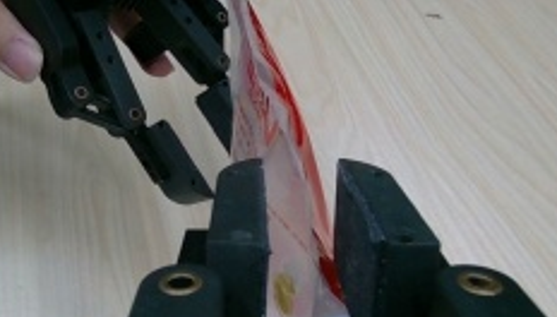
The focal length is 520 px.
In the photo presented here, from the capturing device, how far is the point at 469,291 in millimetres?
69

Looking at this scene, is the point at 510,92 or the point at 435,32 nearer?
the point at 510,92

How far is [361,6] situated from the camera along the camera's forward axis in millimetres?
469

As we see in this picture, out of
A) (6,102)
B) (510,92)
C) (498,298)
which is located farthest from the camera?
(510,92)

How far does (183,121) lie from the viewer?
0.373 metres

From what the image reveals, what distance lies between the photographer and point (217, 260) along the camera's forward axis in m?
0.075

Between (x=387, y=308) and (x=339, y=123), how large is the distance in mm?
312

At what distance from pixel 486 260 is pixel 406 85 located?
15.2 cm

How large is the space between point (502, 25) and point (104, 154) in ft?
1.161

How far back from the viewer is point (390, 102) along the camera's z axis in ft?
1.315

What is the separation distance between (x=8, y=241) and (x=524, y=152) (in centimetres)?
35.1

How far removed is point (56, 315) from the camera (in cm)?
28.2

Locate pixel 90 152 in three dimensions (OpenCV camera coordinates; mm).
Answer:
(-129, -4, 351)

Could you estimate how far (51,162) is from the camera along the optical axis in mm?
344

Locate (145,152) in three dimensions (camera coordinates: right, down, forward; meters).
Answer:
(-0.056, -0.003, 0.216)

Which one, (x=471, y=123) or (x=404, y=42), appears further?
(x=404, y=42)

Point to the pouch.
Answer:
(265,87)

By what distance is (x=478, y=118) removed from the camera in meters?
0.397
